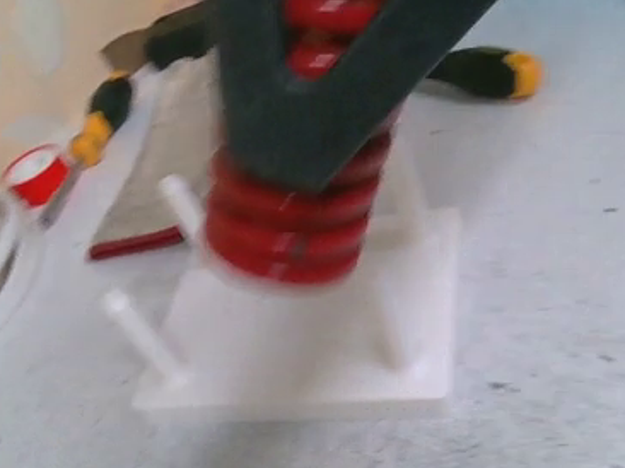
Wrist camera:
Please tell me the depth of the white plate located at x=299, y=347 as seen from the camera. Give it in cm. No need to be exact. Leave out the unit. 32
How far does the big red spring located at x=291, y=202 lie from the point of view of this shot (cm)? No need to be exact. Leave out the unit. 14
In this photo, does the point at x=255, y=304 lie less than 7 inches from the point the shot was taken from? No
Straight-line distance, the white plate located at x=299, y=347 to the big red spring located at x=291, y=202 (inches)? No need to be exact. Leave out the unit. 7
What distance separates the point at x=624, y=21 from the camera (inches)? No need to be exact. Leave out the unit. 18
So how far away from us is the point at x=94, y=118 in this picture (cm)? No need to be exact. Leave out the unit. 57
